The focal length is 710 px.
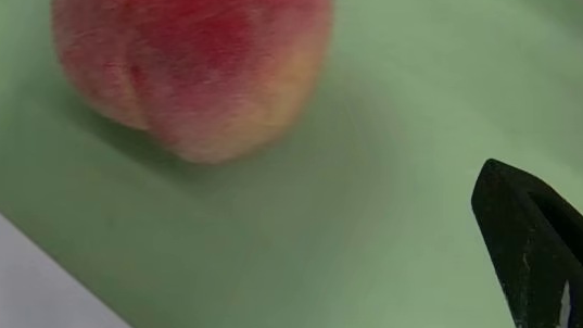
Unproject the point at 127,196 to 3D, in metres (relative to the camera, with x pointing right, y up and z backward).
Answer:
(-0.051, -0.010, -0.212)

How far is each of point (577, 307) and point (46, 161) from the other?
16.1 centimetres

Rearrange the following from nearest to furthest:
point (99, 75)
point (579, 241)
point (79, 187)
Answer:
1. point (579, 241)
2. point (99, 75)
3. point (79, 187)

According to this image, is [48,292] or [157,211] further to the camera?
[157,211]

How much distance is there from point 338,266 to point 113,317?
7.2 cm

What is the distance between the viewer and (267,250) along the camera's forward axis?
0.703 feet

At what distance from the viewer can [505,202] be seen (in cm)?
11.8

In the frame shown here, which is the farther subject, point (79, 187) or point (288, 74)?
point (79, 187)

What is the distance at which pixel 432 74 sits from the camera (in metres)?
0.232

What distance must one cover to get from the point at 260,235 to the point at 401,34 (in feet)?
0.251

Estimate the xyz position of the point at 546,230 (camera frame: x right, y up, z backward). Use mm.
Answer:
(34, -9, -106)

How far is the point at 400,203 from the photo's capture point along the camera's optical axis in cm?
22.2

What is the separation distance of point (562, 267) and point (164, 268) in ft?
0.435

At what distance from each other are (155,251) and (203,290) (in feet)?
0.061

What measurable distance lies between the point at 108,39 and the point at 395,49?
4.08 inches

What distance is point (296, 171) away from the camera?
0.220m

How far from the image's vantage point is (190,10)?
15.6cm

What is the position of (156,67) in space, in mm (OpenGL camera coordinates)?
(-31, 22, -158)

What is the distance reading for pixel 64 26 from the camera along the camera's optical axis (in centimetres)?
16.5

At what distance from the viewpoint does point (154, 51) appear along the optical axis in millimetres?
156

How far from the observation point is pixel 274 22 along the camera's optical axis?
6.49 inches

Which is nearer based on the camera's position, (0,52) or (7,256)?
(7,256)

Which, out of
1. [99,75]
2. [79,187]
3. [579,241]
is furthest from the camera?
[79,187]
